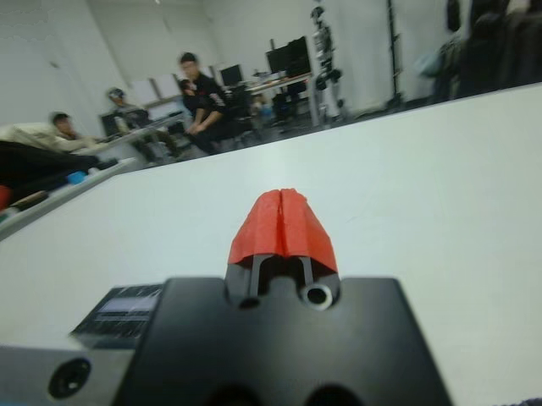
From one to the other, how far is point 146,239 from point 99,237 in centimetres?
13.1

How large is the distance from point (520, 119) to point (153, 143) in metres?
2.772

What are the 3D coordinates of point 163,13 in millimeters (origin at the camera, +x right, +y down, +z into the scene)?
(-1339, -2369, 2872)

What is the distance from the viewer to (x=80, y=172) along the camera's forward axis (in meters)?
0.924

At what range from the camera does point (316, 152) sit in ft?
1.657

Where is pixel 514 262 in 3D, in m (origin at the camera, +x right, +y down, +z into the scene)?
(0.167, 0.031, 0.177)

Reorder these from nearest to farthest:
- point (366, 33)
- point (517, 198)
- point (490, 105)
point (517, 198), point (490, 105), point (366, 33)

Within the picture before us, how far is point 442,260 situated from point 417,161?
204mm

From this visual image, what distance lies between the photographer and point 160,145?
2.583 metres

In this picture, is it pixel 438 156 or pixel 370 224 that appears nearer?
pixel 370 224

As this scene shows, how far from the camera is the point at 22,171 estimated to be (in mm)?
871

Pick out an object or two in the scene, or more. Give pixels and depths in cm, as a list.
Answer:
- lid (118, 308): 22.3 cm

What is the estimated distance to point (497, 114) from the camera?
42.5 cm

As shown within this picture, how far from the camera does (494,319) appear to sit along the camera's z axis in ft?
0.488

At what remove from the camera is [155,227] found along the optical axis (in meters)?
0.414

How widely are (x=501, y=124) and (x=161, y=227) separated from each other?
0.558m

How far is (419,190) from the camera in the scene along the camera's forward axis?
291 millimetres

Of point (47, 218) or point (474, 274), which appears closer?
point (474, 274)
